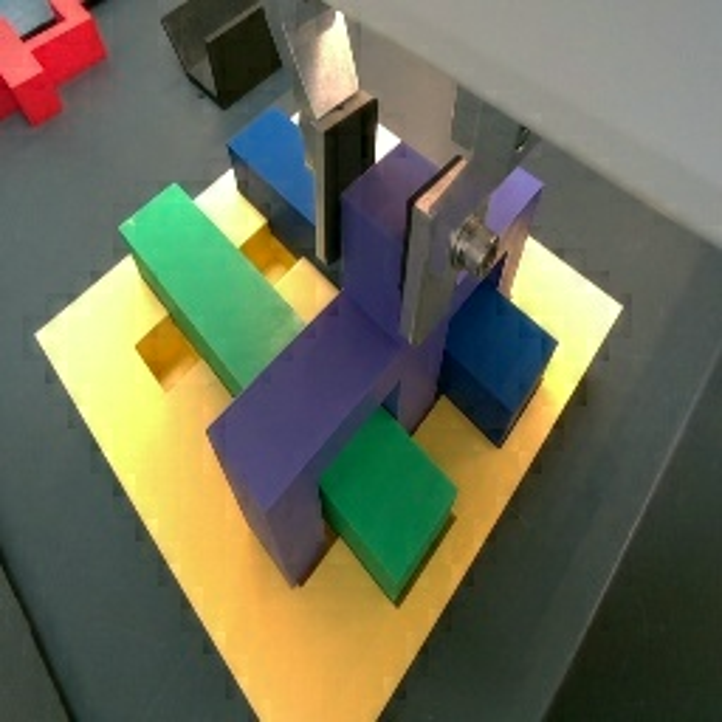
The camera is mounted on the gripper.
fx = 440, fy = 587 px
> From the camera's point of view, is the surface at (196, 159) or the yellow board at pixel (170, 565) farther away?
surface at (196, 159)
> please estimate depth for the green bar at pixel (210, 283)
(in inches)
8.6
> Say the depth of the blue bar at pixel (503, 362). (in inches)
7.7
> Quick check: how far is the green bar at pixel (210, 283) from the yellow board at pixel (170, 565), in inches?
3.9
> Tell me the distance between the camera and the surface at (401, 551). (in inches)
6.4
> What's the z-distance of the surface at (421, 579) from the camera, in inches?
7.3
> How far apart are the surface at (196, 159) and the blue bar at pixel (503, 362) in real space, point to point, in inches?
12.1
